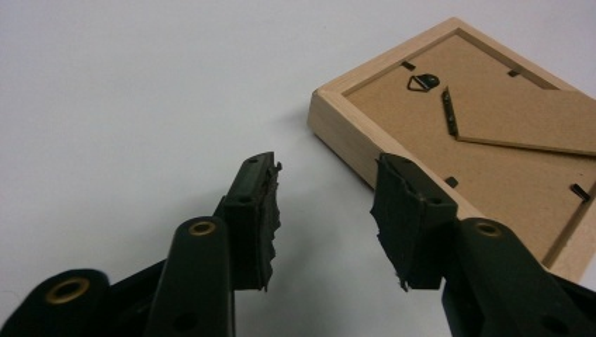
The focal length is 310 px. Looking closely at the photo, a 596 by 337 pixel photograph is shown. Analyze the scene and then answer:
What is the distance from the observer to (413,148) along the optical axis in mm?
137

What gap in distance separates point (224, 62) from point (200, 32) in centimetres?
3.5

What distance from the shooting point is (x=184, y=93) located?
0.569 ft

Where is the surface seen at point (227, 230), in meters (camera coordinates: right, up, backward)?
(-0.017, -0.014, -0.071)

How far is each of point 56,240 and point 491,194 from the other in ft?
0.591

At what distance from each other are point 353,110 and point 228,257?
0.099m

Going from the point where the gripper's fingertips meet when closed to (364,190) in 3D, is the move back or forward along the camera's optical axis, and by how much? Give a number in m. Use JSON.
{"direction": "forward", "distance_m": 0.037}

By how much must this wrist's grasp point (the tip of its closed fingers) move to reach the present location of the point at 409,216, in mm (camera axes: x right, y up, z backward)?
(19, -5, 35)

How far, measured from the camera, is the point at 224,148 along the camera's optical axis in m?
0.156

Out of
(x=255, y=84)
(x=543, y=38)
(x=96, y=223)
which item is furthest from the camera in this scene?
(x=543, y=38)

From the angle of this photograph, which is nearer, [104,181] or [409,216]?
[409,216]

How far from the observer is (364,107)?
14.8cm

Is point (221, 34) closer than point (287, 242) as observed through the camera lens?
No

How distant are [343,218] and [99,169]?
11.7cm

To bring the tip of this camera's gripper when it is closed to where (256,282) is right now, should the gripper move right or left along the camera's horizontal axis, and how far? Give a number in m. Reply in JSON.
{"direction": "left", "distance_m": 0.020}

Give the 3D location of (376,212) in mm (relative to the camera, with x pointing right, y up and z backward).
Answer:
(26, -15, -102)

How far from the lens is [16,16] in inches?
7.71

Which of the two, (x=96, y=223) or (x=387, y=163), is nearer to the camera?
(x=387, y=163)

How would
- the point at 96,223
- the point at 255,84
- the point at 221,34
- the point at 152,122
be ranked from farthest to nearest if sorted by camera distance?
1. the point at 221,34
2. the point at 255,84
3. the point at 152,122
4. the point at 96,223

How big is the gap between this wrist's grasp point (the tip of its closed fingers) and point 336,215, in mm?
32

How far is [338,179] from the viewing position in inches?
6.00

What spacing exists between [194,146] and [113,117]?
4.8 cm

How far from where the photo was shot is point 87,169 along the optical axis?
0.142 metres

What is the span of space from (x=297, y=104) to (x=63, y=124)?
4.81 inches

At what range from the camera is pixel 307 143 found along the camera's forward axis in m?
0.163

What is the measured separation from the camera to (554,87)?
164 millimetres

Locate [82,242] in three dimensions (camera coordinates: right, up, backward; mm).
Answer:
(-88, -30, -124)
